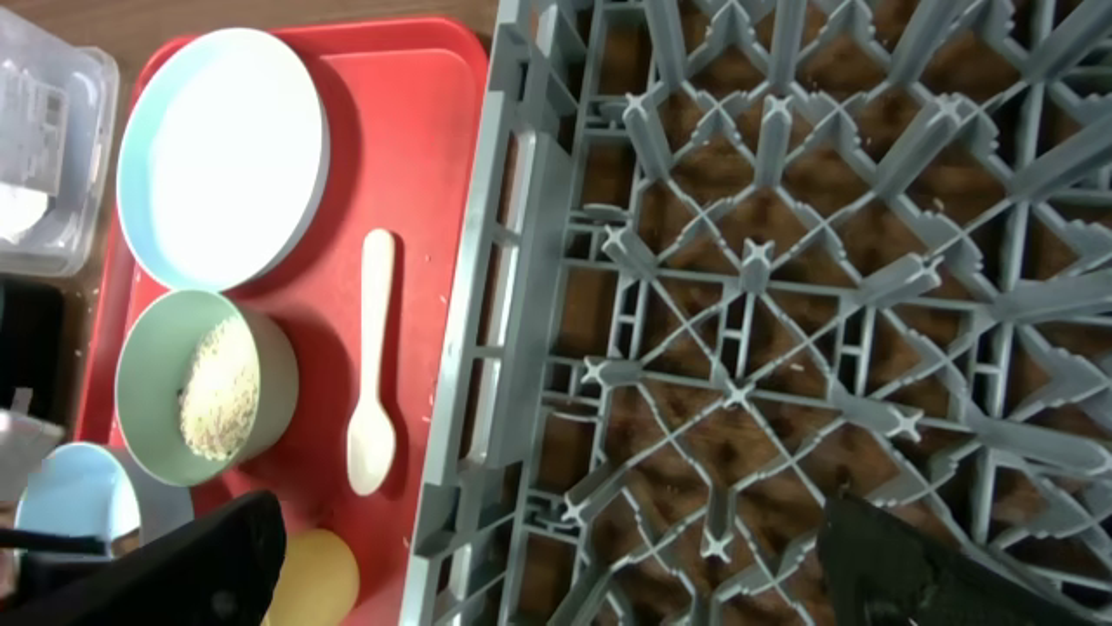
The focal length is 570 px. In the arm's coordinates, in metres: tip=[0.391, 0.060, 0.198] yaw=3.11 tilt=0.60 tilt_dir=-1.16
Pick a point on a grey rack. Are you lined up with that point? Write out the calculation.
Grey rack: at (784, 261)
Going straight down, the gripper lands at: (664, 422)
Error right in the picture ≈ 0.060 m
Error up in the picture ≈ 0.079 m
Picture right, in the arm's axes = (cos(yaw), sin(yaw)) = (cos(3.11), sin(3.11)) = (-1.000, 0.032)
Picture up, in the arm's axes = (-sin(yaw), cos(yaw)) = (-0.032, -1.000)
Move = error right × picture right + error up × picture up = 0.060 × (-1.000, 0.032) + 0.079 × (-0.032, -1.000) = (-0.063, -0.077) m
Target = tip + move = (0.391, 0.060) + (-0.063, -0.077) = (0.328, -0.017) m
Length of the move = √((-0.063)² + (-0.077)²) = 0.099 m
Lined up (within 0.02 m)? 0.099 ≥ 0.02, so no
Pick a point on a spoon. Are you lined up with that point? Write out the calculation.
Spoon: at (370, 383)
Going straight down, the gripper lands at: (664, 422)
Error right in the picture ≈ -0.175 m
Error up in the picture ≈ 0.018 m
Picture right, in the arm's axes = (cos(yaw), sin(yaw)) = (cos(3.11), sin(3.11)) = (-1.000, 0.032)
Picture up, in the arm's axes = (-sin(yaw), cos(yaw)) = (-0.032, -1.000)
Move = error right × picture right + error up × picture up = -0.175 × (-1.000, 0.032) + 0.018 × (-0.032, -1.000) = (0.174, -0.024) m
Target = tip + move = (0.391, 0.060) + (0.174, -0.024) = (0.565, 0.036) m
Length of the move = √(0.174² + (-0.024)²) = 0.176 m
Lined up (within 0.02 m)? 0.176 ≥ 0.02, so no
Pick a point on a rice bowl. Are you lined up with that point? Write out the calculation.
Rice bowl: at (188, 392)
Going straight down, the gripper lands at: (664, 422)
Error right in the picture ≈ -0.317 m
Error up in the picture ≈ 0.011 m
Picture right, in the arm's axes = (cos(yaw), sin(yaw)) = (cos(3.11), sin(3.11)) = (-1.000, 0.032)
Picture up, in the arm's axes = (-sin(yaw), cos(yaw)) = (-0.032, -1.000)
Move = error right × picture right + error up × picture up = -0.317 × (-1.000, 0.032) + 0.011 × (-0.032, -1.000) = (0.317, -0.021) m
Target = tip + move = (0.391, 0.060) + (0.317, -0.021) = (0.708, 0.039) m
Length of the move = √(0.317² + (-0.021)²) = 0.318 m
Lined up (within 0.02 m)? 0.318 ≥ 0.02, so no
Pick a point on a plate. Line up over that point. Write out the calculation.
Plate: at (221, 155)
Going straight down, the gripper lands at: (664, 422)
Error right in the picture ≈ -0.310 m
Error up in the picture ≈ 0.179 m
Picture right, in the arm's axes = (cos(yaw), sin(yaw)) = (cos(3.11), sin(3.11)) = (-1.000, 0.032)
Picture up, in the arm's axes = (-sin(yaw), cos(yaw)) = (-0.032, -1.000)
Move = error right × picture right + error up × picture up = -0.310 × (-1.000, 0.032) + 0.179 × (-0.032, -1.000) = (0.304, -0.189) m
Target = tip + move = (0.391, 0.060) + (0.304, -0.189) = (0.695, -0.129) m
Length of the move = √(0.304² + (-0.189)²) = 0.358 m
Lined up already (within 0.02 m)? 0.358 ≥ 0.02, so no
